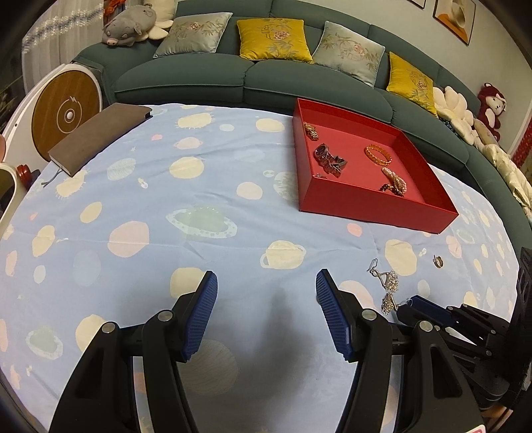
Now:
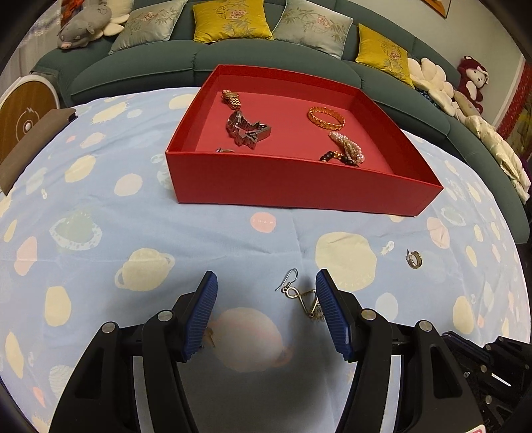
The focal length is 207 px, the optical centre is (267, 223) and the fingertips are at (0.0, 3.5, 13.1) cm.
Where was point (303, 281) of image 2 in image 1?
[380, 266]
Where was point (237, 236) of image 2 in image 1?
[343, 237]
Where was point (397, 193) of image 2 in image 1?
[427, 217]
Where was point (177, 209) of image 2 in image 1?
[299, 215]
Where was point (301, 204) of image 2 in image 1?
[373, 219]
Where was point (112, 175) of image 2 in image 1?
[229, 180]
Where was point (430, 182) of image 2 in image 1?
[449, 210]
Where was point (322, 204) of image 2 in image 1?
[384, 220]
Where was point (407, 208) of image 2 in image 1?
[434, 227]
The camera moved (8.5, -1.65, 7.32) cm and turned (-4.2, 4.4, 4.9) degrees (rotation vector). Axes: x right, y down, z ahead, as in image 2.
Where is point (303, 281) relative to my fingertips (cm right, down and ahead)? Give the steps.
In image 1: (380, 266)
Lens distortion: too large to triangulate
Depth ≈ 13.3 cm
Right of the camera = (x - centre x) * depth / focal length = (303 - 267) * 13.3 / 207 = 2.3 cm
Down from the camera = (y - centre y) * depth / focal length = (281 - 223) * 13.3 / 207 = 3.7 cm
From the fingertips = (right, down, depth) - fingertips = (2.3, 3.7, 13.3) - (0.0, 3.5, 13.1) = (2.3, 0.2, 0.2) cm
Between the fingers? maybe
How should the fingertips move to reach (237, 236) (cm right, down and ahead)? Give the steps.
In image 1: (343, 237)
Lens distortion: small
Without the rotation = (343, 237) rotated by (4.2, -4.4, -4.9) degrees = (326, 216)
Parallax in x = 326 - 237 = 89 px
Pixels from centre = 326 - 267 = 59 px
Depth = (focal length * move right - pixels from centre * move ahead) / parallax = (207 * 8.5 - 59 * 7.32) / 89 = (1759.5 - 431.88) / 89 = 1327.62 / 89 = 14.9 cm
Right of the camera = (x - centre x) * depth / focal length = (237 - 267) * 14.9 / 207 = -2.2 cm
Down from the camera = (y - centre y) * depth / focal length = (236 - 223) * 14.9 / 207 = 0.9 cm
From the fingertips = (right, down, depth) - fingertips = (-2.2, 0.9, 14.9) - (0.0, 3.5, 13.1) = (-2.2, -2.6, 1.8) cm
Between the fingers? no
